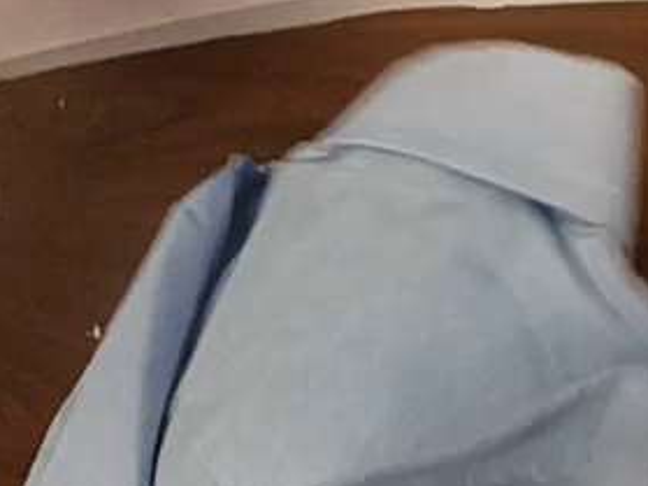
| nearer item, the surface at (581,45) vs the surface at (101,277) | surface at (581,45) |
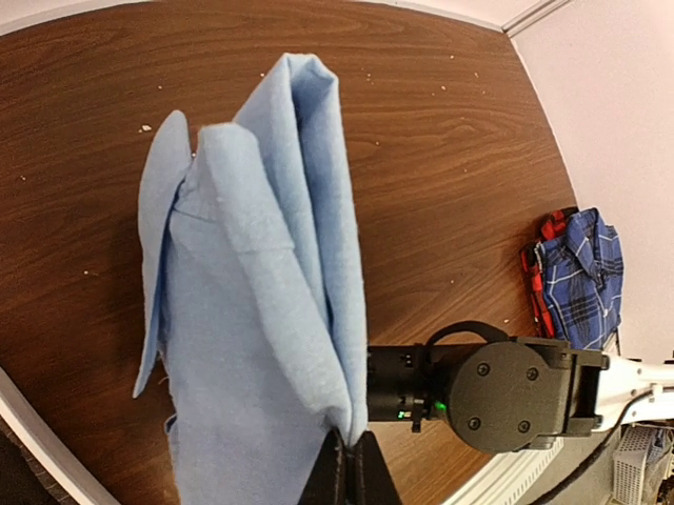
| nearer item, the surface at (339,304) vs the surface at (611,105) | surface at (339,304) |
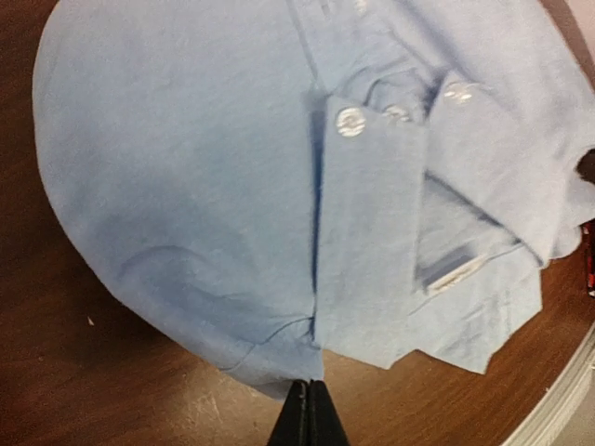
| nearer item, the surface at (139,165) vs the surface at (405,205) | surface at (139,165) |
